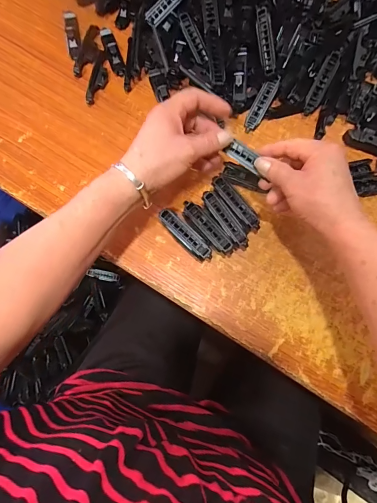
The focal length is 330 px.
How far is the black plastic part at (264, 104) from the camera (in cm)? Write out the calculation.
Endpoints: (277, 75), (248, 132)
Actual span ≈ 8.4 cm
Apparent span = √((277 − 248)² + (132 − 75)²) = 64 px
Distance = focal length × actual span ÷ apparent span = 330 × 8.4 ÷ 64 = 43.3 cm
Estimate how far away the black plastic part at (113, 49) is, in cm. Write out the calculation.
Endpoints: (103, 28), (122, 77)
Actual span ≈ 7.2 cm
Apparent span = √((122 − 103)² + (77 − 28)²) = 53 px
Distance = focal length × actual span ÷ apparent span = 330 × 7.2 ÷ 53 = 44.8 cm
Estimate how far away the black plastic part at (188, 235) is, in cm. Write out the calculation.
Endpoints: (160, 211), (209, 259)
Actual span ≈ 8.2 cm
Apparent span = √((209 − 160)² + (259 − 211)²) = 69 px
Distance = focal length × actual span ÷ apparent span = 330 × 8.2 ÷ 69 = 39.2 cm
